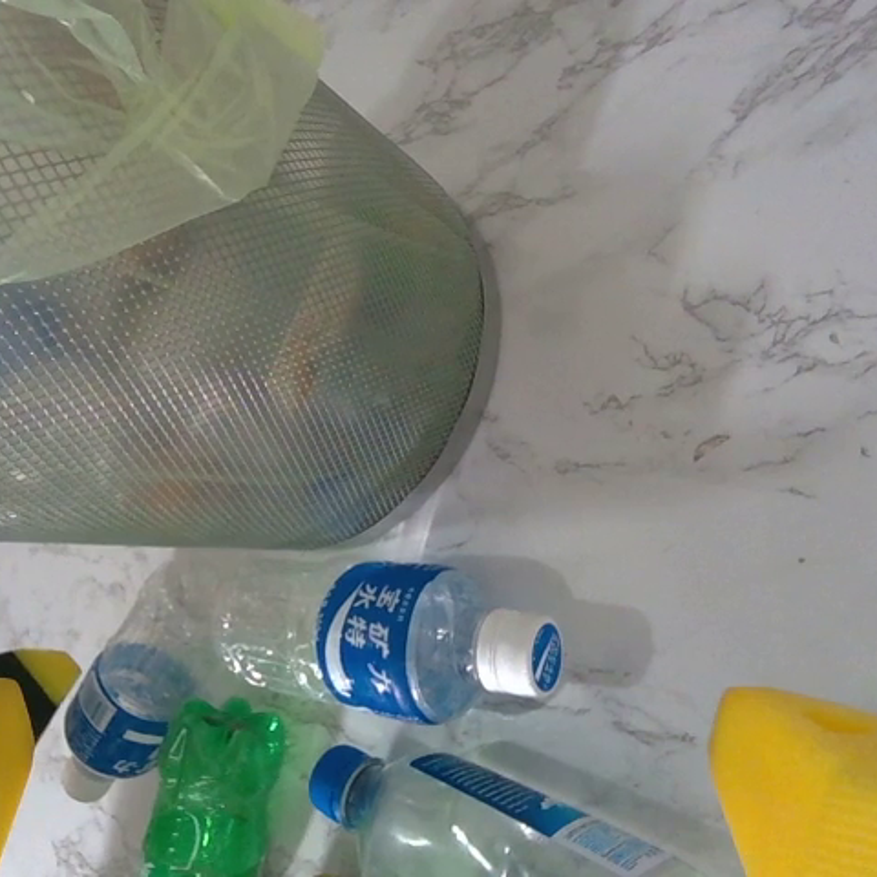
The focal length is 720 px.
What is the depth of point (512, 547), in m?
0.315
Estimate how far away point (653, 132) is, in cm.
30.8
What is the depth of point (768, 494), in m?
0.253
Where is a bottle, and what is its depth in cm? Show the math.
Pixel: (401, 640)
Edges: (359, 706), (368, 563)
Apparent size = √((368 - 359)² + (706 - 563)²) = 143 px
True size ≈ 5.7 cm
Distance = focal length · true size / apparent size = 720 · 5.7 / 143 = 28.7 cm
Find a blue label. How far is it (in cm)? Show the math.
Pixel: (364, 616)
Edges: (370, 707), (385, 564)
Apparent size = √((385 - 370)² + (707 - 564)²) = 144 px
True size ≈ 5.6 cm
Distance = focal length · true size / apparent size = 720 · 5.6 / 144 = 28.0 cm
